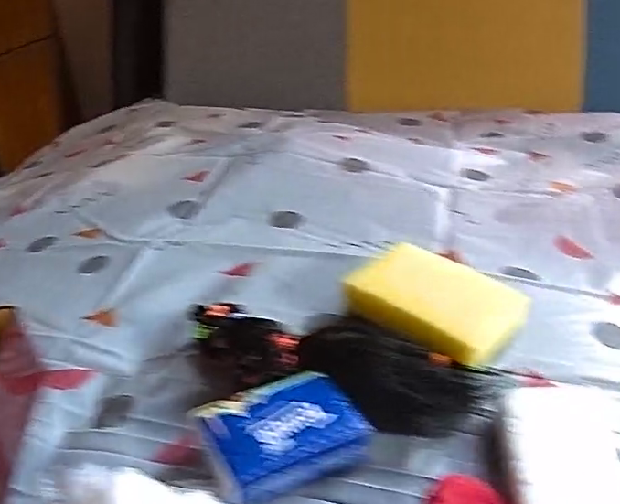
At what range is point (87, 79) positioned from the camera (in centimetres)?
147.3

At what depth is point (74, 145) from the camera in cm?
86.5

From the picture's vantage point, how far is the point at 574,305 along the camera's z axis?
386mm

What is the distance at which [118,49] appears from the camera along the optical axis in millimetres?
1161

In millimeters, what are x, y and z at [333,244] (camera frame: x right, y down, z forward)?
(20, -6, 478)

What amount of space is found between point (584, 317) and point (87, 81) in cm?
147.6

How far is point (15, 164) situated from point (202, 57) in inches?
23.36

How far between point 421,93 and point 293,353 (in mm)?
698

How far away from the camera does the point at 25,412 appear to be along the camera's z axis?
0.299 m

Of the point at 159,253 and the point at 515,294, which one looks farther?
the point at 159,253

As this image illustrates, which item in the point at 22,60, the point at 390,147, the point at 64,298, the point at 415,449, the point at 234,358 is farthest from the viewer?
the point at 22,60

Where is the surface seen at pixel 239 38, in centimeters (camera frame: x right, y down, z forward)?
(-12.0, -40.2, 98.7)

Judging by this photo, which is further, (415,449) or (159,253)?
(159,253)

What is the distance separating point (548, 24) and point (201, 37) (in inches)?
23.89

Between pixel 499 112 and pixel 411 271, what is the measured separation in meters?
0.555

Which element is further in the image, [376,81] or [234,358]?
[376,81]

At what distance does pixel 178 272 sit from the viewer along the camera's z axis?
44.1 cm

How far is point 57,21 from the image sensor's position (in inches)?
54.77

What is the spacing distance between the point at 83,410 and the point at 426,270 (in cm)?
23.6

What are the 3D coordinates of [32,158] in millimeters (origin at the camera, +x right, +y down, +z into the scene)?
(-462, -185, 879)

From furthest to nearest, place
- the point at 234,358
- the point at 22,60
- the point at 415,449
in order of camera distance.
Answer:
the point at 22,60 → the point at 234,358 → the point at 415,449

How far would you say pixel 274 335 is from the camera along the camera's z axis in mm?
306

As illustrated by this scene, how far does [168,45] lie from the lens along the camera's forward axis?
3.425ft
